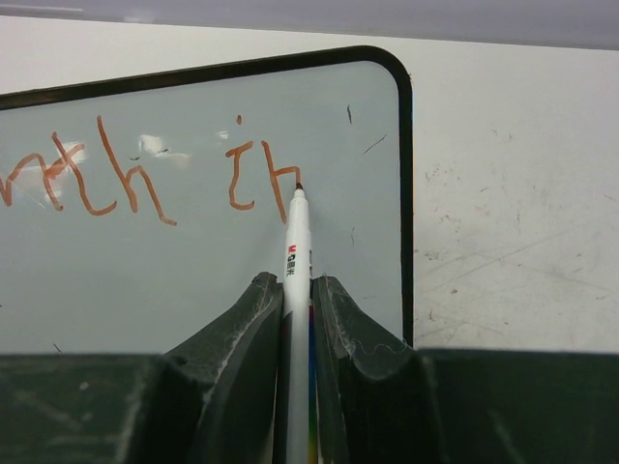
### Range to point (596, 131)?
around 43.5 cm

### I want to know how far point (157, 297) is from point (191, 281).
around 2.0 cm

### Where in the image do you see a white marker, and how far from the camera (in cm)? Write 'None' for anything that's not in the picture.
(297, 233), 15.5 cm

